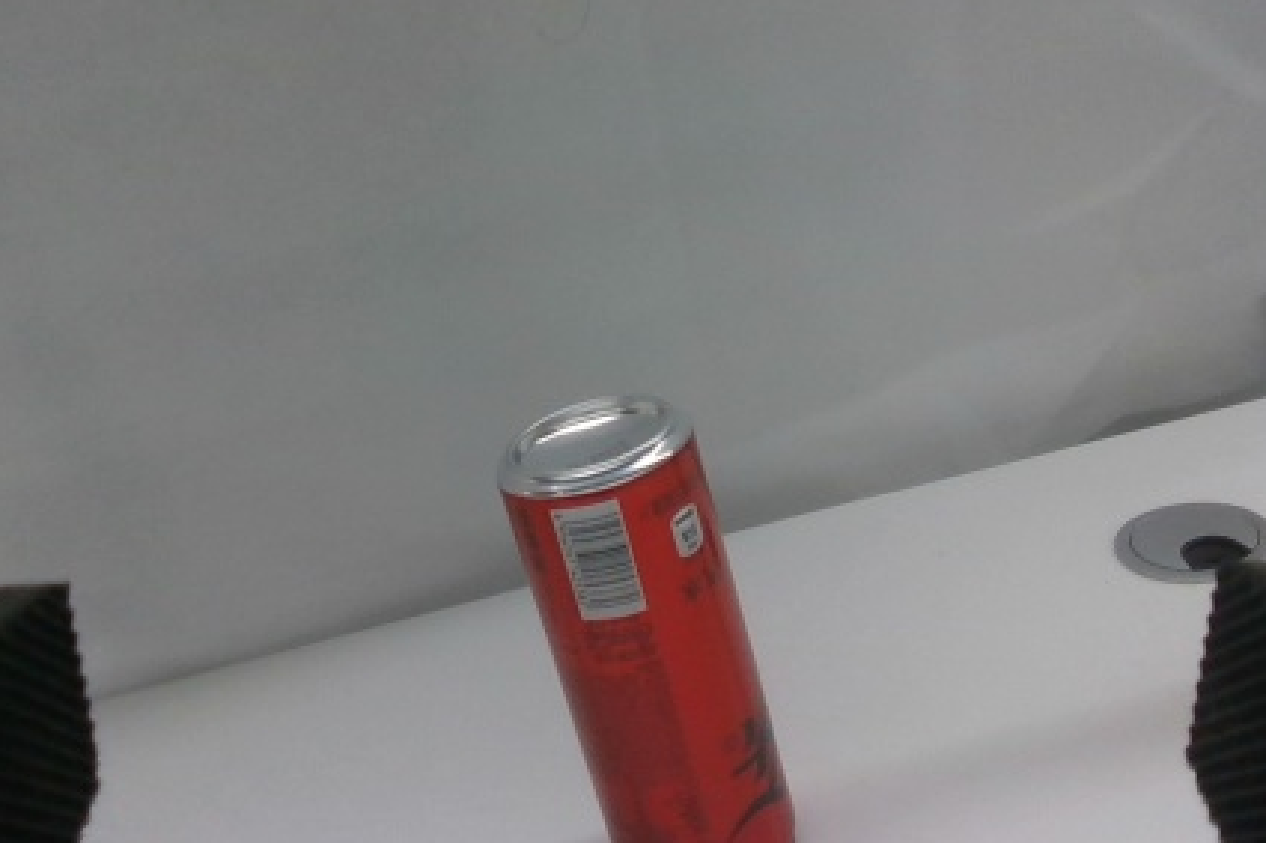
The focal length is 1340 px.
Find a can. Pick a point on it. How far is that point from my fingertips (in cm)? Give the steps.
Where the fingertips would meet: pixel (663, 680), depth ≈ 11.9 cm
Can: pixel (647, 624), depth ≈ 34.5 cm
Ahead = object depth - fingertip depth = 34.5 - 11.9 = 22.6 cm
Right of the fingertips ≈ 1.0 cm
Down from the fingertips ≈ 4.7 cm
Distance = sqrt(ahead^2 + right^2 + down^2) = sqrt(22.6^2 + 1.0^2 + 4.7^2) = 23.1 cm
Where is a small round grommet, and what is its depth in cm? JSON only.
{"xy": [1193, 540], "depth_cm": 49.6}
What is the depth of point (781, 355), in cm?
61.0
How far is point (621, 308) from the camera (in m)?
0.595
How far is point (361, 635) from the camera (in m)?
0.599
